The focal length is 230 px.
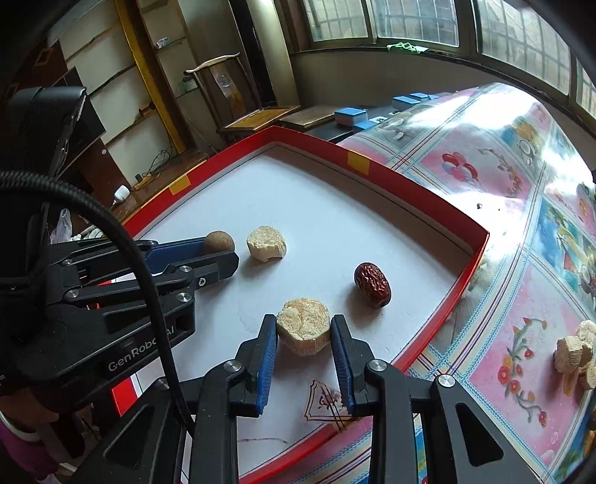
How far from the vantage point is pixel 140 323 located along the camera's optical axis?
0.216 feet

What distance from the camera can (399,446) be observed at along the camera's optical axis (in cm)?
4.2

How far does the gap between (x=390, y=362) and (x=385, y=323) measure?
24 millimetres

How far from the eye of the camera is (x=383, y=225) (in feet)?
0.551

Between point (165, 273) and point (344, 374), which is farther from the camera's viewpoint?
point (165, 273)

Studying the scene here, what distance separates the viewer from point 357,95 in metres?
1.221

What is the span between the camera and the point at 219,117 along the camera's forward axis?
1275 mm

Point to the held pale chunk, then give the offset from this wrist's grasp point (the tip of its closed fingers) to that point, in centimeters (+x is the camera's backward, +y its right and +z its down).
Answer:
(304, 330), offset (1.6, 0.1, -0.3)

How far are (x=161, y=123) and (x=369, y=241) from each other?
196.9 cm

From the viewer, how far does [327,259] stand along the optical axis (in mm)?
159

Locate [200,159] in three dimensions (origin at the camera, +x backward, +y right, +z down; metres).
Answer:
(-1.414, -0.717, -0.759)

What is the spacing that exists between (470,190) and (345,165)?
137 mm

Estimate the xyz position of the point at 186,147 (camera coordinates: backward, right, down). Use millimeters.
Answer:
(-1557, -941, -968)

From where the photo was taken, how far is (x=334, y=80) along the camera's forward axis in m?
1.246

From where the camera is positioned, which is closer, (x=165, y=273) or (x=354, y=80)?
(x=165, y=273)

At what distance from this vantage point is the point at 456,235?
0.142 meters

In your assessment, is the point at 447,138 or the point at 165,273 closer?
the point at 165,273

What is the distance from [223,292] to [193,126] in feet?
6.130
